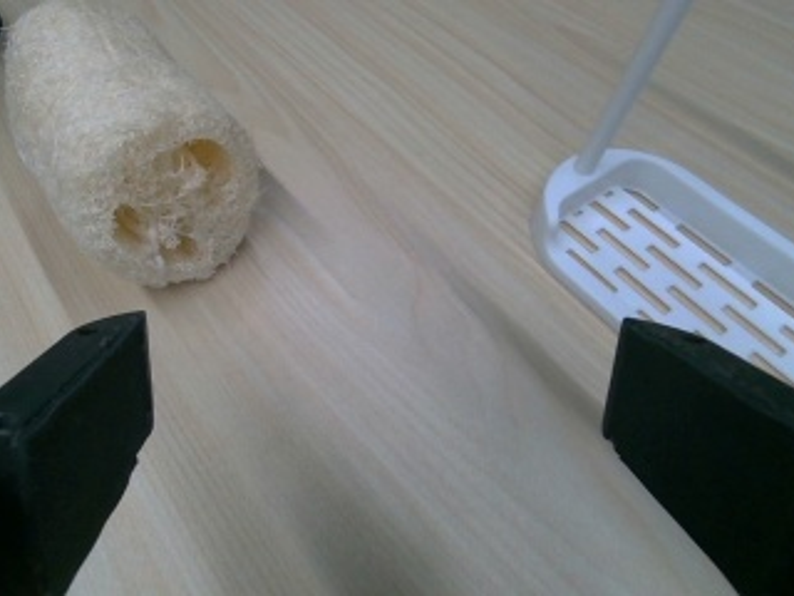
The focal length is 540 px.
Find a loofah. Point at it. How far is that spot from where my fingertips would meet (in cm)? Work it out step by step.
Where the fingertips would meet: pixel (366, 339), depth ≈ 11.2 cm
Loofah: pixel (137, 152), depth ≈ 14.7 cm
Forward = object depth - fingertip depth = 14.7 - 11.2 = 3.5 cm
Right of the fingertips ≈ -6.0 cm
Down from the fingertips ≈ -4.8 cm
Distance = sqrt(forward^2 + right^2 + down^2) = sqrt(3.5^2 + (-6.0)^2 + (-4.8)^2) = 8.4 cm
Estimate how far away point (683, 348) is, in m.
0.079
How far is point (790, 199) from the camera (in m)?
0.213
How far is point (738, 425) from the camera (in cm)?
6.8
